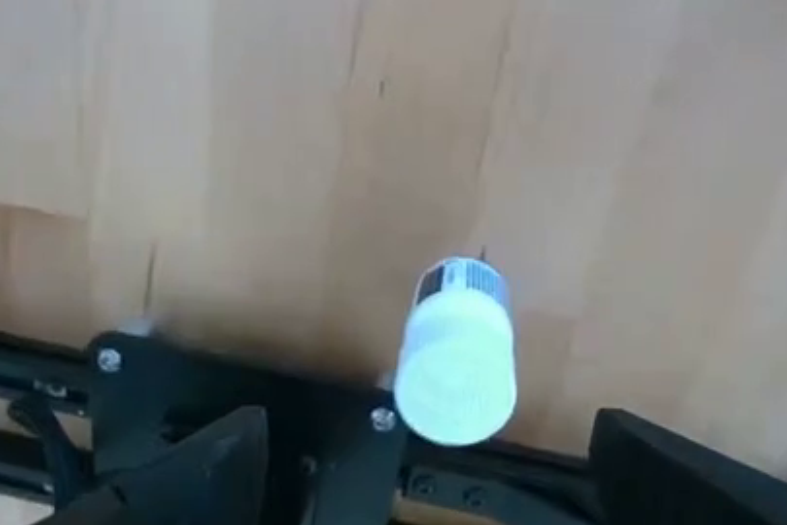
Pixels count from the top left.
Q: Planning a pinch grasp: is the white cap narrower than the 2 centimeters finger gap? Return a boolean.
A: false
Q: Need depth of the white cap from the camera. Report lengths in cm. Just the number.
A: 17.5
